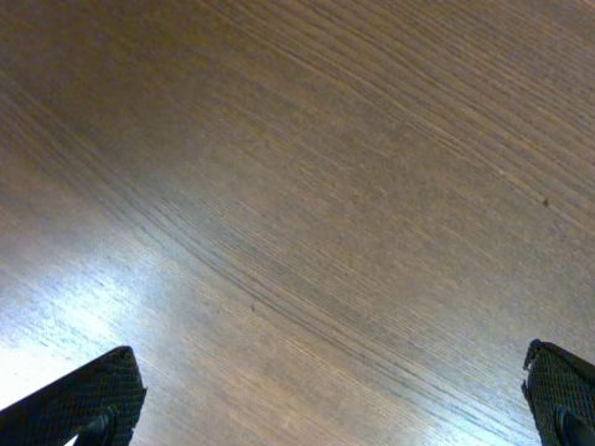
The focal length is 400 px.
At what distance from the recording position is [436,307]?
10.60 inches

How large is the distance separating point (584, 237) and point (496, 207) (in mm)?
57

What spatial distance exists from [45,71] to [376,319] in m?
0.307

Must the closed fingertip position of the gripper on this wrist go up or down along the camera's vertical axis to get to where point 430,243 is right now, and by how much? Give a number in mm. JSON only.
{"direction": "up", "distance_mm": 20}

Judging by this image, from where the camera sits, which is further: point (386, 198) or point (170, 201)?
point (170, 201)

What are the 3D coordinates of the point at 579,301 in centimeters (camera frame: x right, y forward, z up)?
(18.2, 24.1, -5.1)

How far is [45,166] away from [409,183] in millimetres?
284

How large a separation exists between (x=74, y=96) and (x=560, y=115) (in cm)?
33.6

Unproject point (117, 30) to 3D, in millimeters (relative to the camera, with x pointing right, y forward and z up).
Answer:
(-126, 295, 135)

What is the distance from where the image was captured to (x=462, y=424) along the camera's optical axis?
11.08 inches

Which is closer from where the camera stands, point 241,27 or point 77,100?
point 241,27

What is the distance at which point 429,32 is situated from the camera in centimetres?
23.6

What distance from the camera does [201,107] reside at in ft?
0.947

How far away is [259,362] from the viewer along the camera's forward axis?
320 millimetres

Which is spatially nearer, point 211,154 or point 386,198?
point 386,198

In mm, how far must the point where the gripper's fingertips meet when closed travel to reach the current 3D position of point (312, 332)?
211

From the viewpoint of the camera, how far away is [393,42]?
0.243 m

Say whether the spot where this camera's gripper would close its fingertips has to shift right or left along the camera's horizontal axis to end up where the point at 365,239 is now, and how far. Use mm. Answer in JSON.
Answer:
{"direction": "right", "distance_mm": 38}

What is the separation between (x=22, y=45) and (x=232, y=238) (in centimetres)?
21.3

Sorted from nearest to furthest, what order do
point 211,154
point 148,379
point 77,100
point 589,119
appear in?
point 589,119 < point 211,154 < point 77,100 < point 148,379

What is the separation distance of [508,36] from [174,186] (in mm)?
244

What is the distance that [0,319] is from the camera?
38.8 cm

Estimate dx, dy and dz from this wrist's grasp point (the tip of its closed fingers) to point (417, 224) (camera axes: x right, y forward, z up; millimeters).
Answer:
(71, 167, 33)

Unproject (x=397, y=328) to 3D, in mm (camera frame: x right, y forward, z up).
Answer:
(71, 281, -76)

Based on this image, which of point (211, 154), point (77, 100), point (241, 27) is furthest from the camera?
point (77, 100)

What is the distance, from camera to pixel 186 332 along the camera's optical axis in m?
0.333

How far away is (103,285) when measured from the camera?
347 mm
